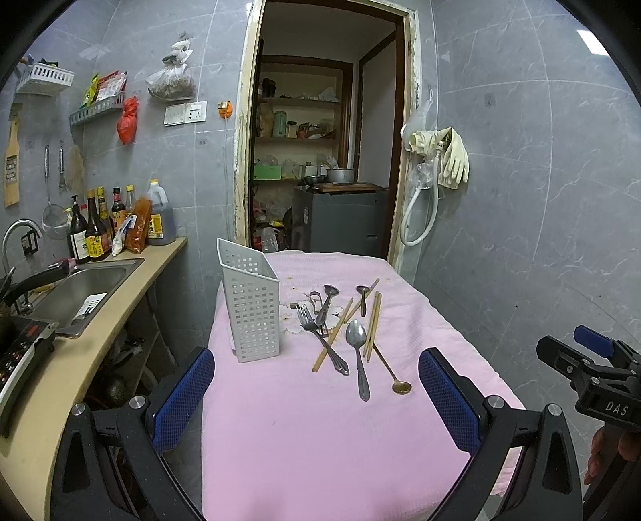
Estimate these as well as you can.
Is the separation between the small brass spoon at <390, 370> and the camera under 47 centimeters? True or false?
true
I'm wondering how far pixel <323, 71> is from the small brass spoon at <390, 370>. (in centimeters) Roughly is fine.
Roughly 242 centimeters in a straight line.
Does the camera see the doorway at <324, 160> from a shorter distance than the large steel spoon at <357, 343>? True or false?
false
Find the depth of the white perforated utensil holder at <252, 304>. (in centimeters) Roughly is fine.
Estimated at 32 centimeters.
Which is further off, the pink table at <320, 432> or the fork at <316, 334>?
I think the fork.
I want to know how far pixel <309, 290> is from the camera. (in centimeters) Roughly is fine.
Somewhere near 57 centimeters.
